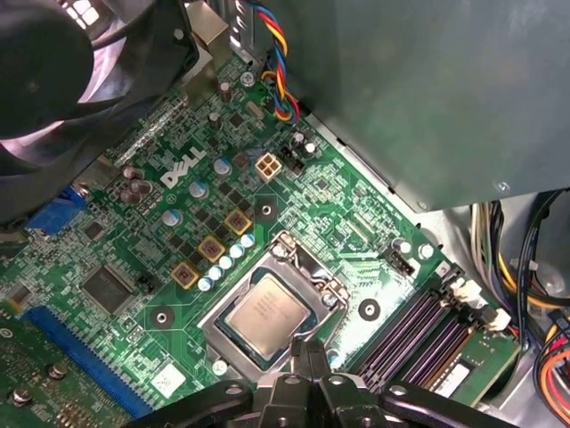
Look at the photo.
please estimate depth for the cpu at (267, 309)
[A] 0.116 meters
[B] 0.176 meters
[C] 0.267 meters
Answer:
[B]
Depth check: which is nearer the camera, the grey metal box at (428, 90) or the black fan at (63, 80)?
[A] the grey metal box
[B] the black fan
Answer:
[B]
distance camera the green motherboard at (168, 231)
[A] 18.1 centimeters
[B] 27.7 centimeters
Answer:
[A]
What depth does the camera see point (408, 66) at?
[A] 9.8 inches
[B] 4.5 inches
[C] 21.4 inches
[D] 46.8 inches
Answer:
[B]
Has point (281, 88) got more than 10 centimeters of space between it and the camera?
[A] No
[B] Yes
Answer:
[B]
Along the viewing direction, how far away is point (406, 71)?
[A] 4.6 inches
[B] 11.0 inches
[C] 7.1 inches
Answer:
[A]
